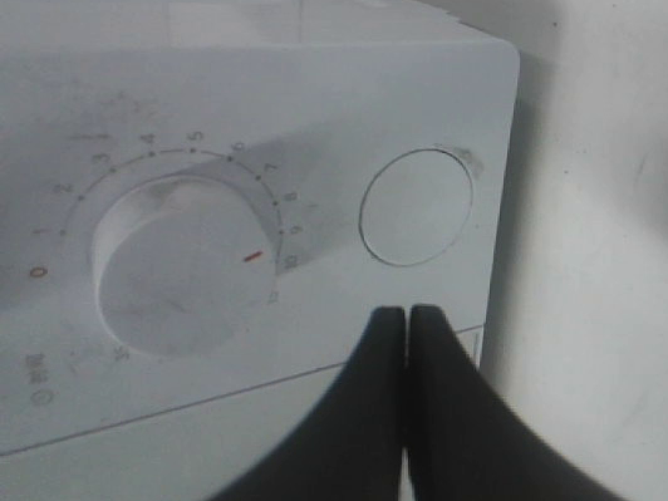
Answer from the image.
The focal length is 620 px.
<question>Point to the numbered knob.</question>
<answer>x=183, y=269</answer>
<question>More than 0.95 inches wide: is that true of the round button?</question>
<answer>yes</answer>
